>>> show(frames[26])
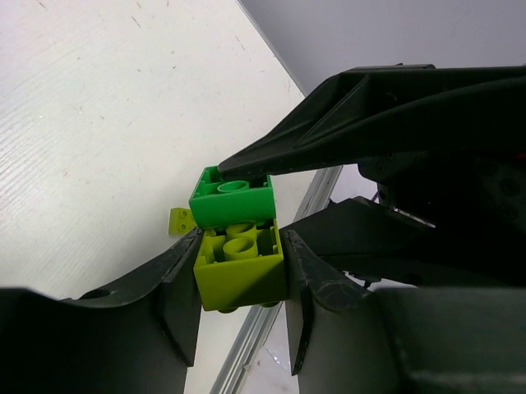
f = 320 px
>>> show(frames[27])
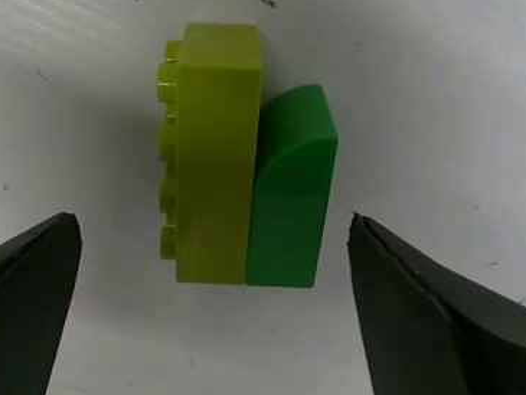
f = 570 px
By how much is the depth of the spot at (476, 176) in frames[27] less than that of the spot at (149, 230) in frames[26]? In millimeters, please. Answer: 206 mm
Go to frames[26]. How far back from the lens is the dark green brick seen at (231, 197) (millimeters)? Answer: roughly 123 mm
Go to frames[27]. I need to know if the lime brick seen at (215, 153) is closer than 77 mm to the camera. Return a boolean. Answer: false
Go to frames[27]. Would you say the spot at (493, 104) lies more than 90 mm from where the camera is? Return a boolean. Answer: true
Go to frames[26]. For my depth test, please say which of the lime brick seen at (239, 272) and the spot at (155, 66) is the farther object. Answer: the spot at (155, 66)
